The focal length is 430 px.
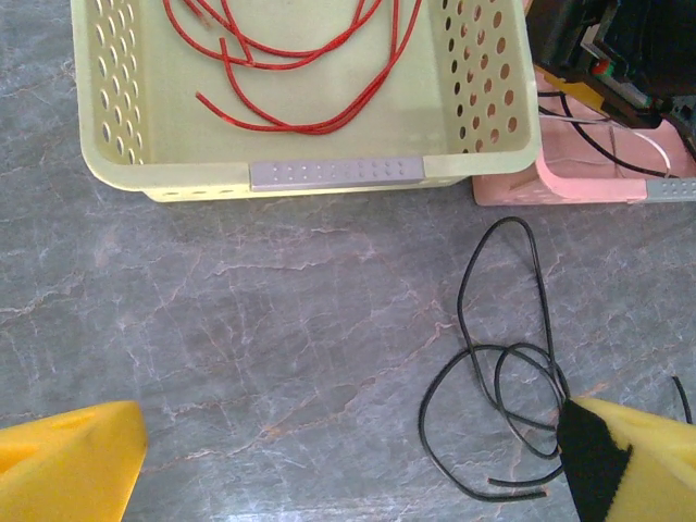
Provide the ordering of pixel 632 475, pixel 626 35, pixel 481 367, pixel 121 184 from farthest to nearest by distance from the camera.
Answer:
pixel 481 367 > pixel 626 35 > pixel 121 184 > pixel 632 475

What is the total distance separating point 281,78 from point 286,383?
190mm

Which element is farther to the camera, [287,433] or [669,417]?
[669,417]

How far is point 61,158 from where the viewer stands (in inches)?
9.61

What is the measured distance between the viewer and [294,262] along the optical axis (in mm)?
266

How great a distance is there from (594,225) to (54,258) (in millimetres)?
358

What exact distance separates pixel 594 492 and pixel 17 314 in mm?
272

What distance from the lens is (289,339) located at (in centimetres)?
26.1

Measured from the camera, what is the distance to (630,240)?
12.62 inches

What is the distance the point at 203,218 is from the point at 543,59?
0.691 feet

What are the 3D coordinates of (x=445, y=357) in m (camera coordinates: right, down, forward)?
(0.067, 0.063, 0.281)

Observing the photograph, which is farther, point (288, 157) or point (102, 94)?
point (288, 157)

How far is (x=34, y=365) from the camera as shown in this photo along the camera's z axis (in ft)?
0.758

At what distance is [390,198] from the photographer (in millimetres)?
284

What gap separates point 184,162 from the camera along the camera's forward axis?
25.4cm

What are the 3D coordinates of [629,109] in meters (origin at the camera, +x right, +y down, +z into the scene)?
(0.153, -0.082, 0.227)

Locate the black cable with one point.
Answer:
(497,381)

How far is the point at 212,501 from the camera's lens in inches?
9.56
